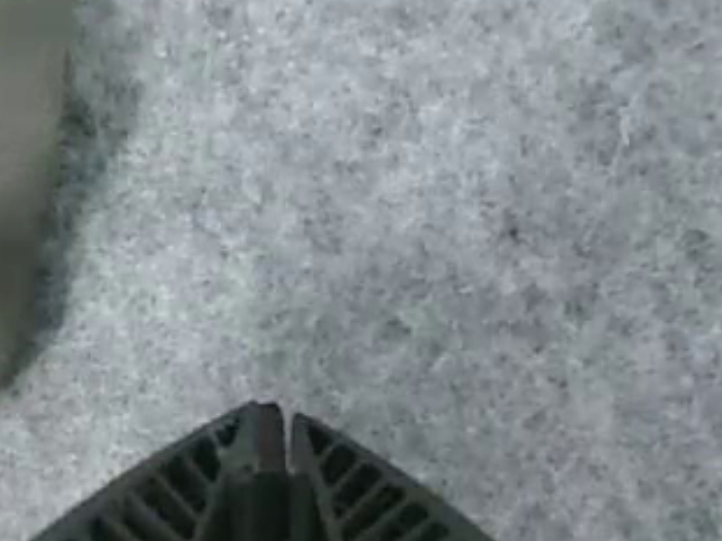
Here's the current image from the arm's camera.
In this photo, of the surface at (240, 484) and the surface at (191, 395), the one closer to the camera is the surface at (240, 484).
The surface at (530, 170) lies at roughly 14.0 centimetres from the camera.
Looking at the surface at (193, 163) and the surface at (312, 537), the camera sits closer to the surface at (312, 537).
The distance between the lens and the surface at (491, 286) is 13.9 centimetres.
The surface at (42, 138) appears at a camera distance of 12.4 centimetres.
